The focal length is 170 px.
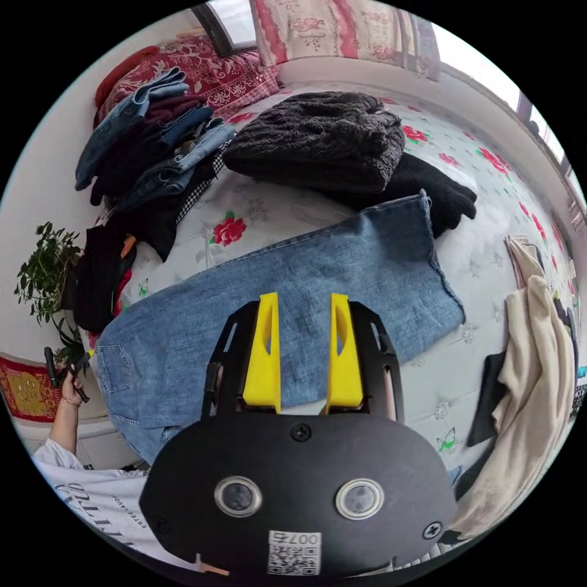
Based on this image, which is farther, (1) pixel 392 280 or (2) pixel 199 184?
(2) pixel 199 184

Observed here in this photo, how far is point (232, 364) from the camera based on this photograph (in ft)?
0.236

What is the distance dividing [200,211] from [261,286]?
28.8cm

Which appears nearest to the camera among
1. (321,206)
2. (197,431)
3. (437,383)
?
(197,431)

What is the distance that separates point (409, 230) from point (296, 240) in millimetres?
189

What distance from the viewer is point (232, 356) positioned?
0.075m

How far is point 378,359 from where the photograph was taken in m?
0.071

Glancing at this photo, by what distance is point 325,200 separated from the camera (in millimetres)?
304

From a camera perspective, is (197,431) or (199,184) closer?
(197,431)

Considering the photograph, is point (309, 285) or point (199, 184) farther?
point (199, 184)

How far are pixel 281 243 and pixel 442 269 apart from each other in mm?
294

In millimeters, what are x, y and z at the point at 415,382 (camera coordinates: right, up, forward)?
(186, -127, 205)

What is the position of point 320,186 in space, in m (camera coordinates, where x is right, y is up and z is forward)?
(0.047, 0.195, 0.259)

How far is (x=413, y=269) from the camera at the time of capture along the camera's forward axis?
0.239 meters

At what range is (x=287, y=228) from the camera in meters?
0.302

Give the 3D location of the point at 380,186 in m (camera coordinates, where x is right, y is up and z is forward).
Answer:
(0.127, 0.166, 0.202)

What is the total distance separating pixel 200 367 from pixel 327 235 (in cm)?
30.0

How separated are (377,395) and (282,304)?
0.202 meters

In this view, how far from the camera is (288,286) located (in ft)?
0.838

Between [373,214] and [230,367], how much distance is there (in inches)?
11.23

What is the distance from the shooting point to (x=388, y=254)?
0.248 meters

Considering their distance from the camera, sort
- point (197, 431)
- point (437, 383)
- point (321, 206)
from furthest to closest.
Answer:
point (321, 206) → point (437, 383) → point (197, 431)

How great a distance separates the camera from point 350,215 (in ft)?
0.942
